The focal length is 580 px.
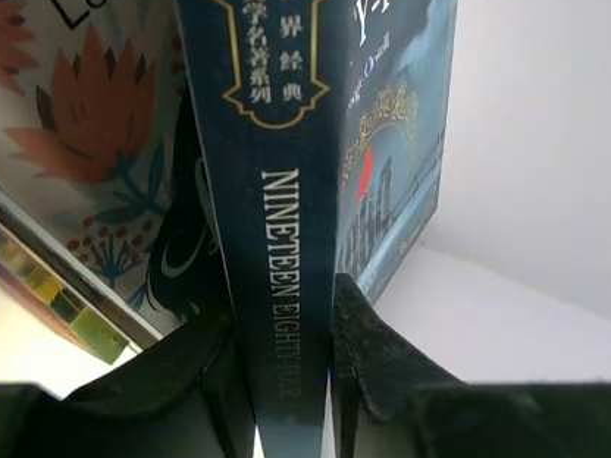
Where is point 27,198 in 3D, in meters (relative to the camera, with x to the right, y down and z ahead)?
(-0.048, -0.005, 0.100)

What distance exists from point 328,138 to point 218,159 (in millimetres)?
15

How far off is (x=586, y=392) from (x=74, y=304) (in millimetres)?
204

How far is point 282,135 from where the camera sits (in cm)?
7.3

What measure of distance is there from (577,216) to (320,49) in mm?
518

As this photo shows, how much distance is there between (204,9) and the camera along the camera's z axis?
6.1cm

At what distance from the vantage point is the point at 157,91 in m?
0.116

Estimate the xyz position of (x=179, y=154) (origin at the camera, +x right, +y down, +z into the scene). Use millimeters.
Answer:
(-28, -16, 127)

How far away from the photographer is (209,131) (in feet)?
0.240

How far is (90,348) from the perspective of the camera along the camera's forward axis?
9.10 inches

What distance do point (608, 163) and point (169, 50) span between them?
0.413 meters

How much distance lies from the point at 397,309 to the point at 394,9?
0.622 m

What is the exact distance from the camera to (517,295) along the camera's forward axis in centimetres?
70.5

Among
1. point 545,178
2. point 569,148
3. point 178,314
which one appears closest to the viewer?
point 178,314

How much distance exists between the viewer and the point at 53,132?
9.9 centimetres

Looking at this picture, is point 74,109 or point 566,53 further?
point 566,53

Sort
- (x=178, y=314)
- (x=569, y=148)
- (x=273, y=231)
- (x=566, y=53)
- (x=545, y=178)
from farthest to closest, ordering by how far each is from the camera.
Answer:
(x=545, y=178) → (x=569, y=148) → (x=566, y=53) → (x=178, y=314) → (x=273, y=231)

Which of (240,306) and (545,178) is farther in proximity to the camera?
(545,178)

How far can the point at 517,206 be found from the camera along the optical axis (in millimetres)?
560

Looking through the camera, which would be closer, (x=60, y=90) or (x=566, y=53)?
(x=60, y=90)

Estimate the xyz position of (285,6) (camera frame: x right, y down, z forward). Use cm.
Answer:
(-0.2, -2.3, 6.0)

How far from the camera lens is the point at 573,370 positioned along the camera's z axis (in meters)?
0.648
